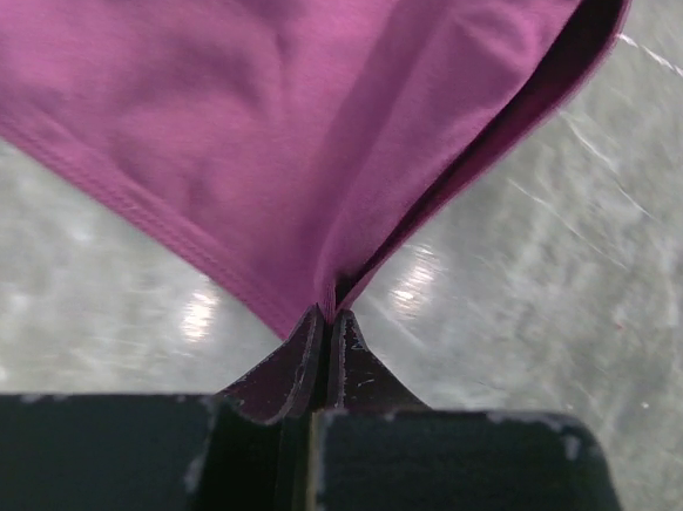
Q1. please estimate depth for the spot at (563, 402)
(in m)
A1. 0.197 meters

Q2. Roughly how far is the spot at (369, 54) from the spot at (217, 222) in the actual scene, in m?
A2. 0.084 meters

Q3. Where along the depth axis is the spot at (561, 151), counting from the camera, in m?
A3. 0.178 meters

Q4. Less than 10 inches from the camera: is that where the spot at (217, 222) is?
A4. yes

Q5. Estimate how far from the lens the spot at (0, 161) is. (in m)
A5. 0.169 meters

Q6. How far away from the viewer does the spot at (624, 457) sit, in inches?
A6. 8.0 inches

